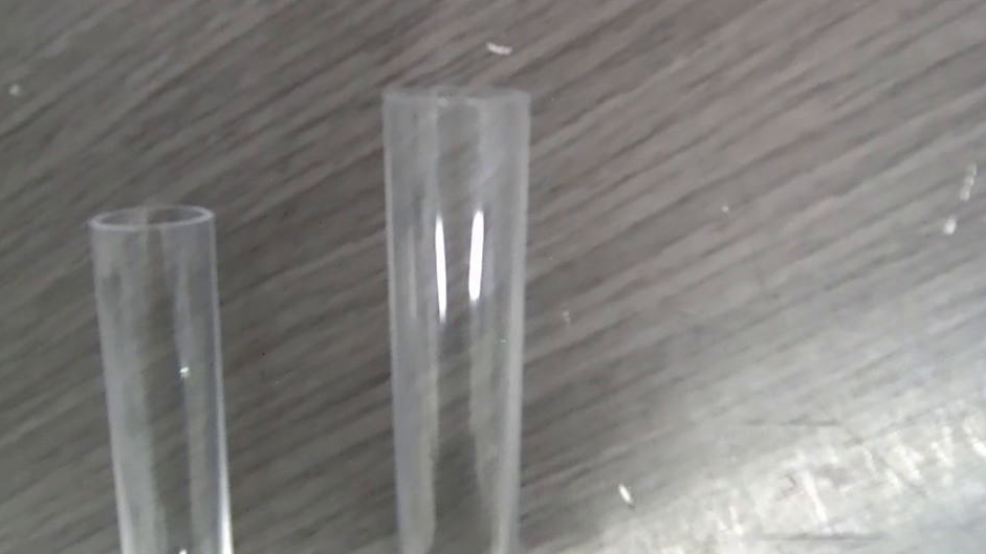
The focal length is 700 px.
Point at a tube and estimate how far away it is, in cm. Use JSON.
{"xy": [150, 245], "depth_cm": 10.3}
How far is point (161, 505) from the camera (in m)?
0.110
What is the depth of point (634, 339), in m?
0.100
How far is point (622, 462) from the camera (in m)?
0.103
